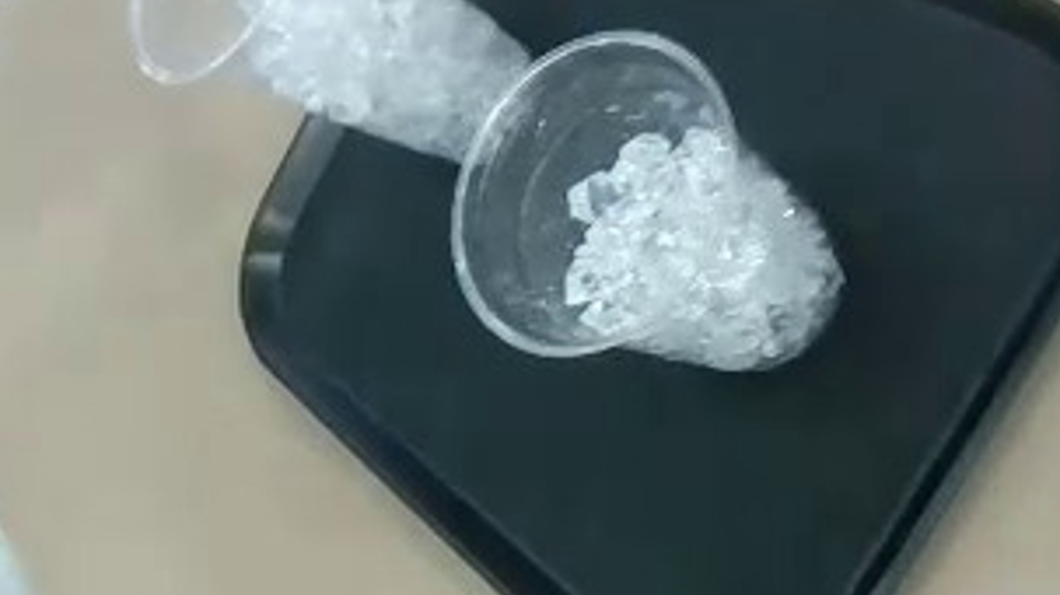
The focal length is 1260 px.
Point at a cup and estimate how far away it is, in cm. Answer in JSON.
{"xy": [617, 215], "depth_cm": 36.6}
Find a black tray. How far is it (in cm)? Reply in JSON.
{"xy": [704, 530], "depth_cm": 41.0}
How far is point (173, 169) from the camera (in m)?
0.642
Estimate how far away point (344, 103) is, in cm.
44.8
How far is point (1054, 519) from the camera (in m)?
0.338
